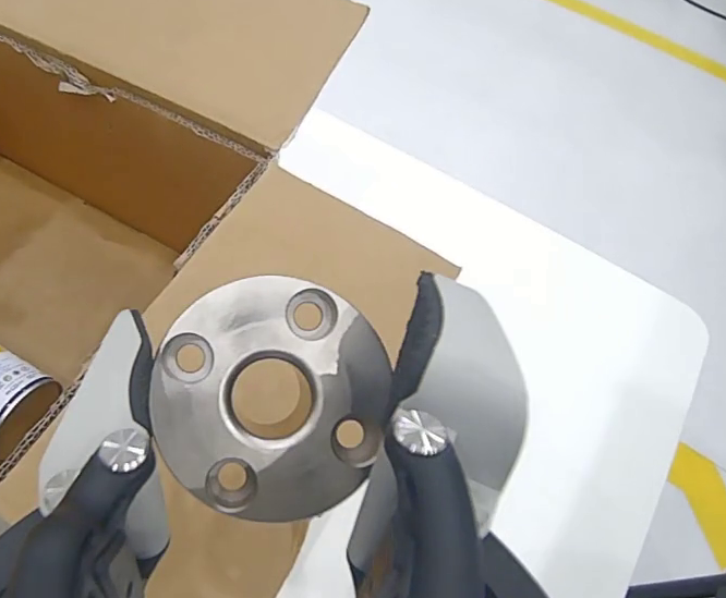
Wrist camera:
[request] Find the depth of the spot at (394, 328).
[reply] Roughly 10.5 in from the viewpoint.
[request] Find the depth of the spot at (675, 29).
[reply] Roughly 77.4 in from the viewpoint.
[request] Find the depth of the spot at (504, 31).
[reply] Roughly 69.5 in from the viewpoint.
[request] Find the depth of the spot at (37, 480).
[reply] Roughly 7.5 in from the viewpoint.
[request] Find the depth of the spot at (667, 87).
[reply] Roughly 70.2 in from the viewpoint.
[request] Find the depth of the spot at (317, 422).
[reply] Roughly 4.7 in from the viewpoint.
